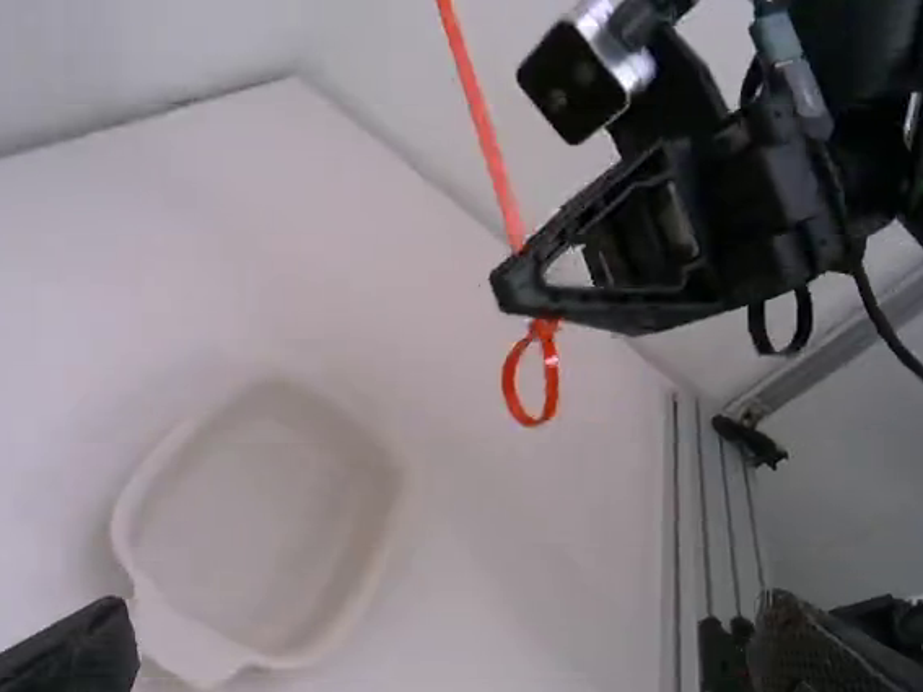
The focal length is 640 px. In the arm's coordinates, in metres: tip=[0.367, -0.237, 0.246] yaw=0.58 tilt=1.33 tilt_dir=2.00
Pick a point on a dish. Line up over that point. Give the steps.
Dish: pixel (127, 521)
Going straight down, the gripper lands: below the picture
Error right in the picture ≈ -0.049 m
Error up in the picture ≈ 0.147 m
Picture right, in the arm's axes = (cos(yaw), sin(yaw)) = (cos(0.58), sin(0.58)) = (0.836, 0.548)
Picture up, in the arm's axes = (-sin(yaw), cos(yaw)) = (-0.548, 0.836)
Move = error right × picture right + error up × picture up = -0.049 × (0.836, 0.548) + 0.147 × (-0.548, 0.836) = (-0.122, 0.096) m
New position = tip + move = (0.367, -0.237) + (-0.122, 0.096) = (0.245, -0.141) m
Distance to move = √((-0.122)² + 0.096²) = 0.155 m
Lined up before the move (within 0.02 m)? 0.155 ≥ 0.02, so no
